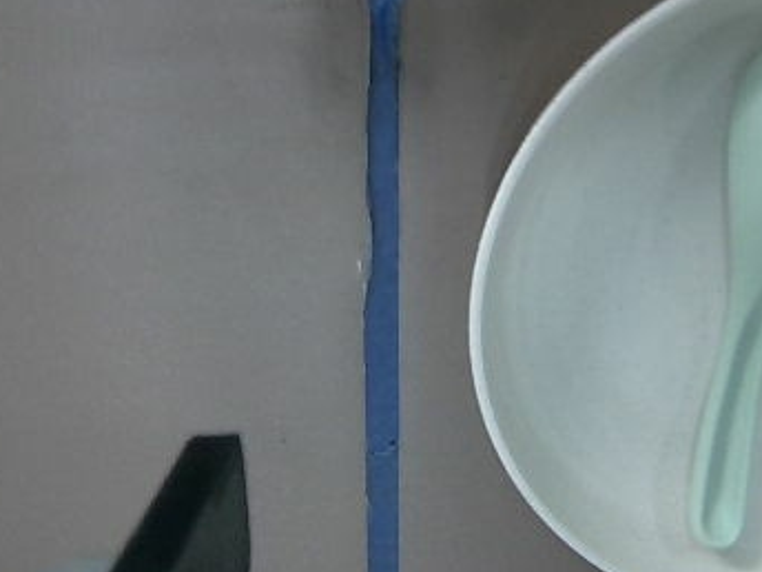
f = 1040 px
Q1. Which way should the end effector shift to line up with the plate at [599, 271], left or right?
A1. right

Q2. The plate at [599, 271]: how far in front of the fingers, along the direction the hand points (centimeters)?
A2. about 13.0 cm

